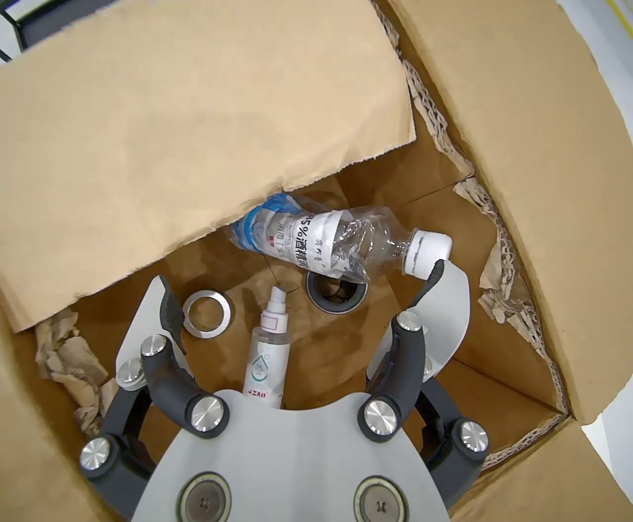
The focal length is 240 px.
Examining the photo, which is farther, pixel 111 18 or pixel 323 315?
pixel 323 315

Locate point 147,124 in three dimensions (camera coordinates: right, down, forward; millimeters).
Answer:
(-66, -57, 103)

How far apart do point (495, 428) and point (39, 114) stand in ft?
0.951

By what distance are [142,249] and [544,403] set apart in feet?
0.755

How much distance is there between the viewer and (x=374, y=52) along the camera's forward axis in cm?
11.0

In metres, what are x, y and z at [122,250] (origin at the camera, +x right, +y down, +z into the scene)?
(-0.077, -0.002, 0.105)

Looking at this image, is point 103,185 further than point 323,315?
No

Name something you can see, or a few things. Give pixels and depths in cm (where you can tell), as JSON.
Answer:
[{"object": "cardboard box", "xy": [494, 99], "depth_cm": 10.6}, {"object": "dark ring", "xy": [339, 295]}, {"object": "small spray bottle", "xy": [267, 347], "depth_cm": 21.4}, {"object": "silver ring", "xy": [205, 313]}, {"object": "clear bottle", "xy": [326, 240]}]

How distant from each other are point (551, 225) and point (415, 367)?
4.25 inches

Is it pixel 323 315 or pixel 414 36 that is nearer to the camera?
pixel 414 36

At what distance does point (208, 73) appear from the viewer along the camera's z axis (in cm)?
10.4

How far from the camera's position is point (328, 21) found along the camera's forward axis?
4.22 inches

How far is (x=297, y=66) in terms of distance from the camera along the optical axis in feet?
0.350

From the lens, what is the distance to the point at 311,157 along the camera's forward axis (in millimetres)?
109

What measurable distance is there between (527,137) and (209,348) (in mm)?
293

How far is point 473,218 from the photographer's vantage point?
0.119 meters

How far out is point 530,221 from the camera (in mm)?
106

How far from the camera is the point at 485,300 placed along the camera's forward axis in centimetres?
13.3
